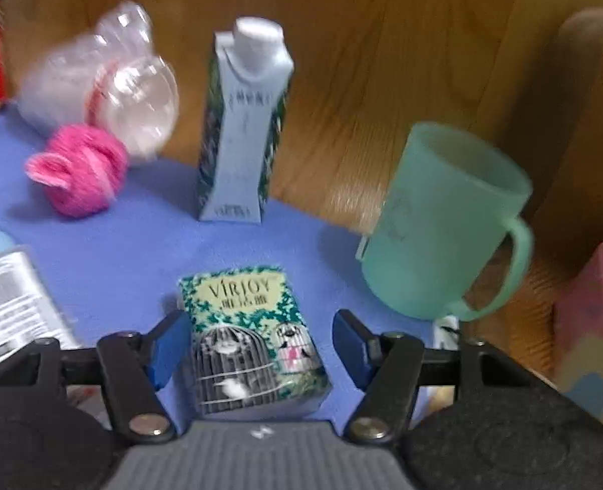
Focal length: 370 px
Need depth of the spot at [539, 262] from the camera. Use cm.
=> 25
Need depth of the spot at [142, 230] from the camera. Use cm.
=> 22
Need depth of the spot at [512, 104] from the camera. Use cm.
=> 23
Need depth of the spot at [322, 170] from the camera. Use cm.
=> 30
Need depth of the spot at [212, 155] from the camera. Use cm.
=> 21
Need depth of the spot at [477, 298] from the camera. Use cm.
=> 23
